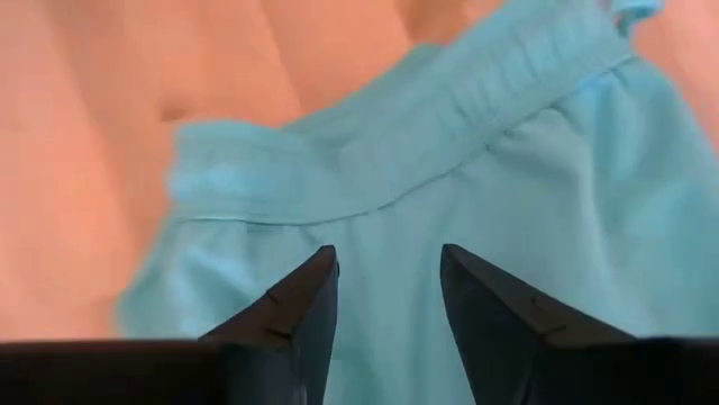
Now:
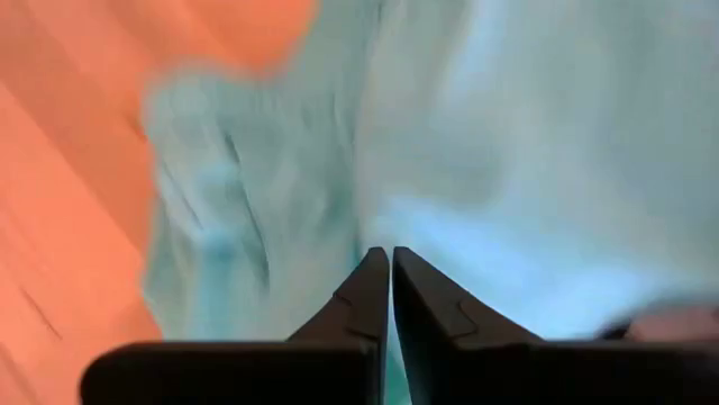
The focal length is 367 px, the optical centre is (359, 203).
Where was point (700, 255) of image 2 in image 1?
out of view
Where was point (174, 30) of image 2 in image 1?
[242, 21]
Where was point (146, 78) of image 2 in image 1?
[199, 64]
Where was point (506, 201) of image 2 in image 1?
hidden
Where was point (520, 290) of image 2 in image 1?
out of view
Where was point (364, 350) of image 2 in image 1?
on the gripper
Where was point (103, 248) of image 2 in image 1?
[110, 224]
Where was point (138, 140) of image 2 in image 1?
[172, 128]
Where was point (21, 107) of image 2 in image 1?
[73, 53]
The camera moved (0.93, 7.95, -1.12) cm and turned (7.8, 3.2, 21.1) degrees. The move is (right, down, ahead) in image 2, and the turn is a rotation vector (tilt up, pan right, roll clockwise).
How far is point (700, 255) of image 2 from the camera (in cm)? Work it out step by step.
In image 1: out of view, so can't triangulate
Depth ~ 20.8 cm
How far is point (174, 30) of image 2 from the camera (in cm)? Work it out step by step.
In image 1: (242, 21)
Lens distortion: small
Corrected for the turn = (242, 21) rotated by (-7.8, -3.2, -21.1) degrees = (178, 131)
Parallax in y = 131 - 30 = 101 px
Pixels from centre = 131 - 203 = -72 px
Depth = (focal length * move down - pixels from centre * move ahead) / parallax = (367 * 7.95 - (-72) * (-1.12)) / 101 = (2917.65 - 80.64) / 101 = 2837.01 / 101 = 28.1 cm
